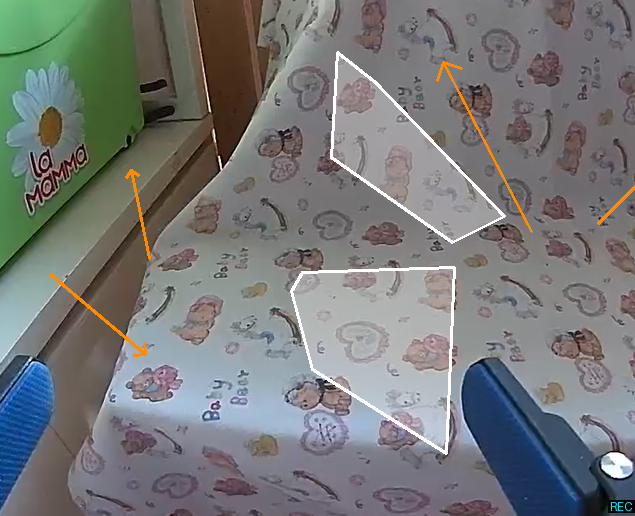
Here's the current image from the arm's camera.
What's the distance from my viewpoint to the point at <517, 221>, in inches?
15.7 inches
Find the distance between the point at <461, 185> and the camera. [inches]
16.3 inches
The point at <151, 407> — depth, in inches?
10.4 inches
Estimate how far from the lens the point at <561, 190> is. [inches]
16.1 inches
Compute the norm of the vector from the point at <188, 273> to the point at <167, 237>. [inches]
2.4 inches
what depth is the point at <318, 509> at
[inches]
11.4 inches
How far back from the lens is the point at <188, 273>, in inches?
14.5 inches
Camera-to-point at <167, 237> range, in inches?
16.1 inches
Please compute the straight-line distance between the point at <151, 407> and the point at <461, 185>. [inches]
12.1 inches
